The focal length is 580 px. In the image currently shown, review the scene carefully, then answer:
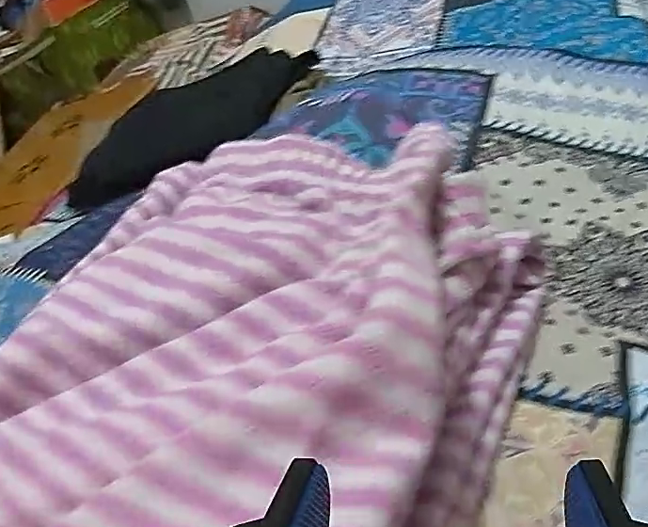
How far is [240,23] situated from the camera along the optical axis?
1201 millimetres

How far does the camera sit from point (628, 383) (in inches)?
9.40

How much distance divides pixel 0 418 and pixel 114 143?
47.0 cm

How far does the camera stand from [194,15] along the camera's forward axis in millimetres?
1894

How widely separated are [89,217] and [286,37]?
41.8 centimetres

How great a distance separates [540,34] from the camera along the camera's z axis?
514 millimetres

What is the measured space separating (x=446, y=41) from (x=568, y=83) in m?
0.260

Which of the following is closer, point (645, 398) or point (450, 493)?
point (450, 493)

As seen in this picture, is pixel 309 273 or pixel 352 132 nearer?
pixel 309 273

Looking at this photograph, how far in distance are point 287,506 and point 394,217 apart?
16.5cm

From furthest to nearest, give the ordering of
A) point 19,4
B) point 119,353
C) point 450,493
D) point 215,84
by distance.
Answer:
1. point 19,4
2. point 215,84
3. point 119,353
4. point 450,493

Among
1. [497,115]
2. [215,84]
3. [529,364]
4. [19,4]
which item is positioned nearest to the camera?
[529,364]

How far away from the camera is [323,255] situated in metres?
0.246

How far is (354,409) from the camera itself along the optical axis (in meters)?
0.178

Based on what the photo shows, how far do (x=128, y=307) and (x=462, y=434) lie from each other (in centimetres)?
14.3

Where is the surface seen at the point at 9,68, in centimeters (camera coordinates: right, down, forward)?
(-106.9, -66.4, 166.3)

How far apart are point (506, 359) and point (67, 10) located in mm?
1817

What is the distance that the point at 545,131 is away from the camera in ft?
1.413

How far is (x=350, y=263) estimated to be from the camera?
0.234 m

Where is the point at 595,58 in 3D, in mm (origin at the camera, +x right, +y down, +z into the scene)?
(235, -193, 463)

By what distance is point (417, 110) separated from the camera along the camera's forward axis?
46.0 centimetres

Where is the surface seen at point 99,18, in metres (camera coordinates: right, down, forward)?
(-0.749, -0.790, 1.663)

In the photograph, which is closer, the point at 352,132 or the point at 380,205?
the point at 380,205
